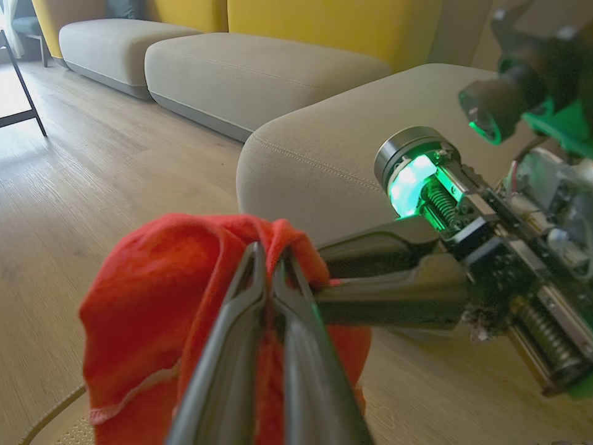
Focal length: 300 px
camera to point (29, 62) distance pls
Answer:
roughly 2312 mm
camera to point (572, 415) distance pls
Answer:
roughly 568 mm
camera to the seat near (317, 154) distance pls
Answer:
roughly 575 mm
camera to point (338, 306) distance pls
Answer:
roughly 109 mm
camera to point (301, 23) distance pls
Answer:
roughly 1419 mm
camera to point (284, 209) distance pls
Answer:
roughly 641 mm
